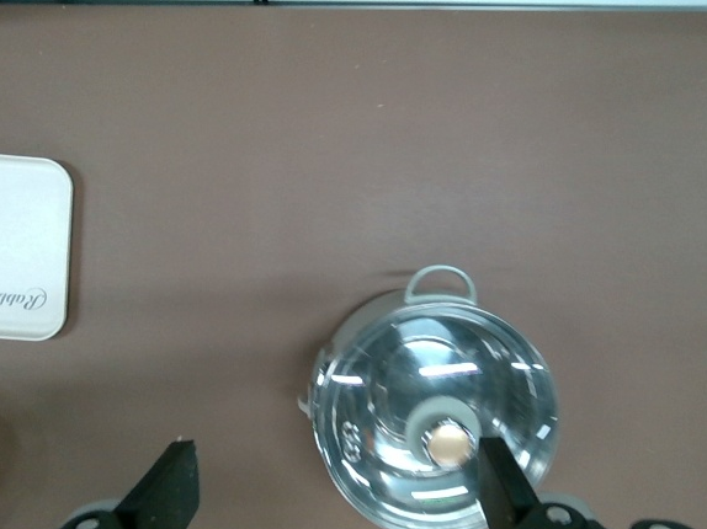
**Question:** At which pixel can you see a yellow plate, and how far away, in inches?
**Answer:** not in this picture

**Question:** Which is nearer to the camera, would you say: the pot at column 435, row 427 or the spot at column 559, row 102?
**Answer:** pot at column 435, row 427

